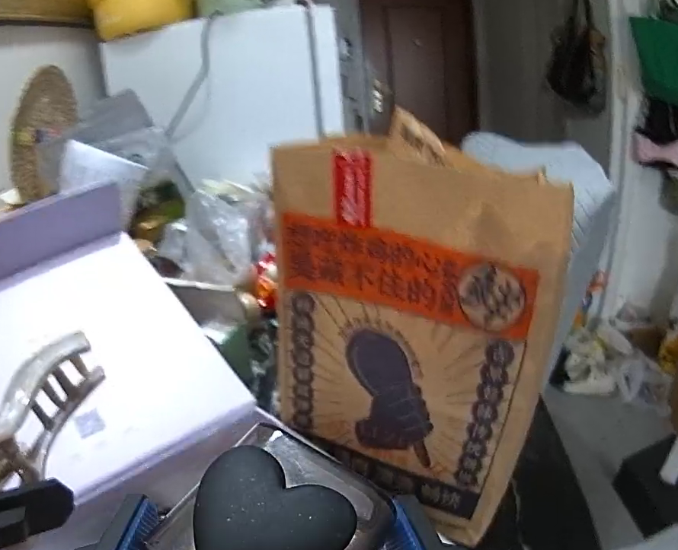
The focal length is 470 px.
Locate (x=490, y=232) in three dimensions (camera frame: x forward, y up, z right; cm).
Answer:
(20.1, 2.1, 6.7)

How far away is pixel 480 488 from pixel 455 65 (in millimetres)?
3793

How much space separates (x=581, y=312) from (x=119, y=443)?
1903mm

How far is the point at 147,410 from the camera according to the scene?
286 millimetres

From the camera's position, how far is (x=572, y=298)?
0.508 meters

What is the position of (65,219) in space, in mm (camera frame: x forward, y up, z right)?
(359, 59, -233)

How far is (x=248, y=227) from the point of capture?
0.491m

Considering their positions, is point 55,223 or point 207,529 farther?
point 55,223

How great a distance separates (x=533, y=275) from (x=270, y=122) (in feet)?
2.773

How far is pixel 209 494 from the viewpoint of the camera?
87 mm

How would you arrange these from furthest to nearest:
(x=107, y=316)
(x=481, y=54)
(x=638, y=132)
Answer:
(x=481, y=54)
(x=638, y=132)
(x=107, y=316)

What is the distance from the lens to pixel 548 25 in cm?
209.6

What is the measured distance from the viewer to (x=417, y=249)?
8.79 inches

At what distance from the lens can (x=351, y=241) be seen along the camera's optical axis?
0.788 feet

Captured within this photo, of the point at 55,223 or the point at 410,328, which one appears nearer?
the point at 410,328

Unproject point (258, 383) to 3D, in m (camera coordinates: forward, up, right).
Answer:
(0.428, -0.101, -0.075)

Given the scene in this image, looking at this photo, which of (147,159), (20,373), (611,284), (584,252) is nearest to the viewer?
(20,373)

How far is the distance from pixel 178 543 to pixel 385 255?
17.5 centimetres

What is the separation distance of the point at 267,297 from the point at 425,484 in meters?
0.303

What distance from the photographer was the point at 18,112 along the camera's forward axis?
496 millimetres

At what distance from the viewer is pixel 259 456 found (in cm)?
9.4

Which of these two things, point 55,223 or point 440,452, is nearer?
point 440,452

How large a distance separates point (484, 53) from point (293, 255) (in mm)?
3710
